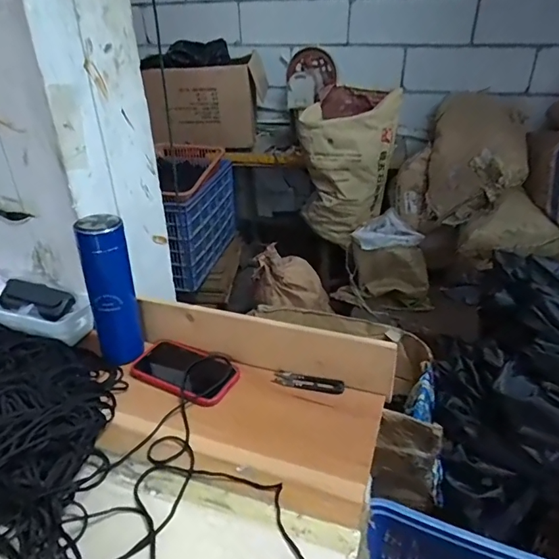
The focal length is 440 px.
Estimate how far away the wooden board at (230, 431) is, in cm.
58.2
